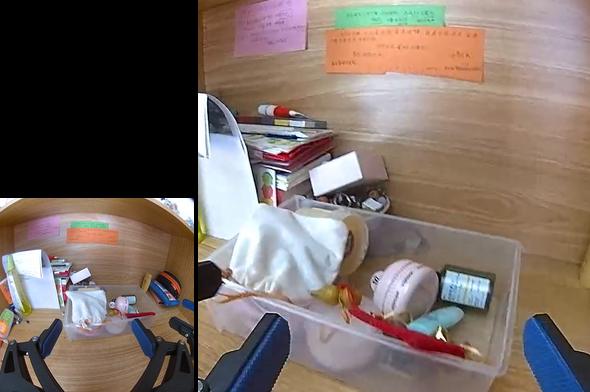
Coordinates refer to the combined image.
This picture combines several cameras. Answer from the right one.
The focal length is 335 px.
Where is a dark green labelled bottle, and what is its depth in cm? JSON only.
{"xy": [464, 287], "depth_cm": 30.4}
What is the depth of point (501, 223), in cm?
41.6
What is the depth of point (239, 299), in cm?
21.8
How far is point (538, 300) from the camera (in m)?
0.343
